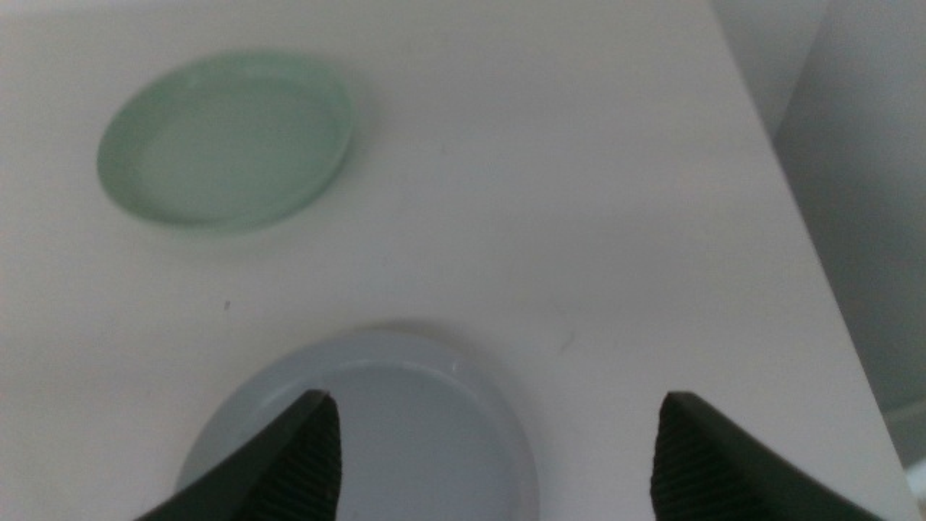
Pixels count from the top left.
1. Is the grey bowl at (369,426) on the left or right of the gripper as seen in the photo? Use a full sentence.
The side of the gripper that the grey bowl is on is the left.
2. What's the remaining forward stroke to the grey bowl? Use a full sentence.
The forward distance from the fingertips along the gripper's pointing direction to the grey bowl is 21.3 cm.
